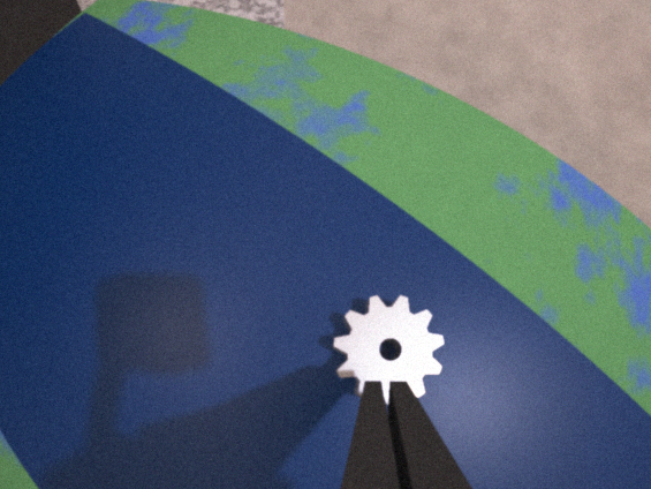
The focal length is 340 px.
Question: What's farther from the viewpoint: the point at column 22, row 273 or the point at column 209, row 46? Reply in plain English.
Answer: Comparing the point at column 209, row 46 and the point at column 22, row 273, the more distant object is the point at column 209, row 46.

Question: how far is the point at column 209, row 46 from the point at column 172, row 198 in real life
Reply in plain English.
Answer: The straight-line distance between the point at column 172, row 198 and the point at column 209, row 46 is 124 millimeters.

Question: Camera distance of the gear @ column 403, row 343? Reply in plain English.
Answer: In this image, the depth of the gear @ column 403, row 343 is roughly 128 millimeters.

